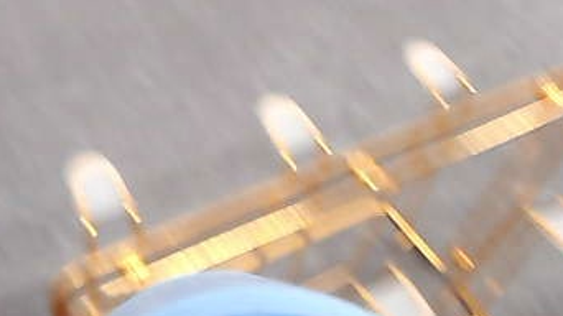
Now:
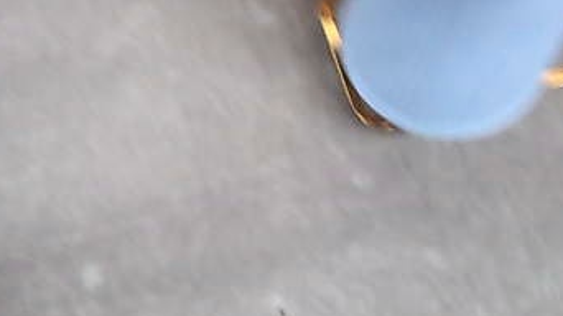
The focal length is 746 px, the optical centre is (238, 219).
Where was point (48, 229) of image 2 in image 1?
out of view
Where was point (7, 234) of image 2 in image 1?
out of view
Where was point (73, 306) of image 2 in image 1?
out of view
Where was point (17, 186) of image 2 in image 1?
out of view
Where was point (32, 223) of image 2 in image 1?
out of view
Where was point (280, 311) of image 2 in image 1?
out of view
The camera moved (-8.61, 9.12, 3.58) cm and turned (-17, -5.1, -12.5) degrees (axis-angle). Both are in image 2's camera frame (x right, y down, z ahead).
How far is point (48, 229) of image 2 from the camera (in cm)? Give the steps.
Match in image 1: out of view, so can't triangulate
Depth by eye ~ 31.2 cm
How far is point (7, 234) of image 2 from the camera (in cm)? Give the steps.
Match in image 1: out of view, so can't triangulate
Depth by eye ~ 30.9 cm
